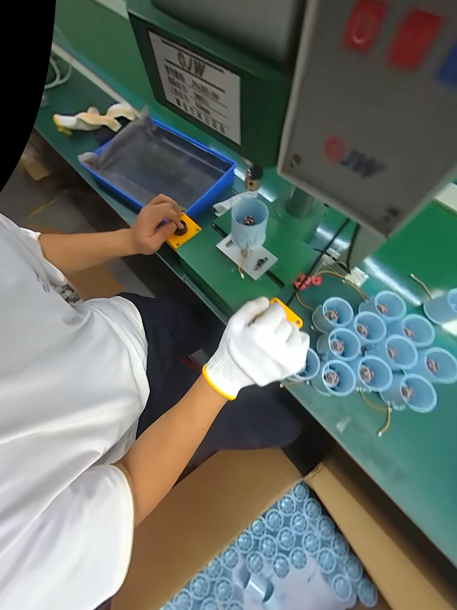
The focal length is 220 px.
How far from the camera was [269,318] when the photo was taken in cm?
31.1

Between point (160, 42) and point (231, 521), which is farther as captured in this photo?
point (231, 521)

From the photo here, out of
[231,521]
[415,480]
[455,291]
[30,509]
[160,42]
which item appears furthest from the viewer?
[231,521]

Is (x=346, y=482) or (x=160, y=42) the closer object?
(x=160, y=42)

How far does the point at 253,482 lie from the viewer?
0.63 metres

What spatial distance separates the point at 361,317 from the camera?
39.3 centimetres

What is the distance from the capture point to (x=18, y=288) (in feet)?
0.82

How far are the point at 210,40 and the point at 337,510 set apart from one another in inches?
33.96

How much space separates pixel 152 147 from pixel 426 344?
0.77m

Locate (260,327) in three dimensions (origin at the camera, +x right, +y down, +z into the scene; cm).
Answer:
(4.5, 3.2, 30.1)

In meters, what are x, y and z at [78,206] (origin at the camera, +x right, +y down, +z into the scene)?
(-1.040, -0.681, 1.493)

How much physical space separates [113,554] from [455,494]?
478mm

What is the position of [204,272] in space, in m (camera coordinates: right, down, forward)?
(-0.044, -0.060, 0.397)

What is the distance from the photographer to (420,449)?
35.0cm

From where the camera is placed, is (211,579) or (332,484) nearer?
(332,484)

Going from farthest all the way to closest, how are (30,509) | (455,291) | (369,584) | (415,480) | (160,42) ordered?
(369,584)
(455,291)
(415,480)
(30,509)
(160,42)

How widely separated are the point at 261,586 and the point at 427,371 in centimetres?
84.0

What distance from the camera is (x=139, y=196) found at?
561 mm

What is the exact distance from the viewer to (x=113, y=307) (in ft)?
1.76

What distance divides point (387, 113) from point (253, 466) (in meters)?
0.80

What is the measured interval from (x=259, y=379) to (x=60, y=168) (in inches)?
61.69

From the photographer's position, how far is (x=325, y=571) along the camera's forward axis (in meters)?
0.66

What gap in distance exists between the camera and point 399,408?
362 millimetres
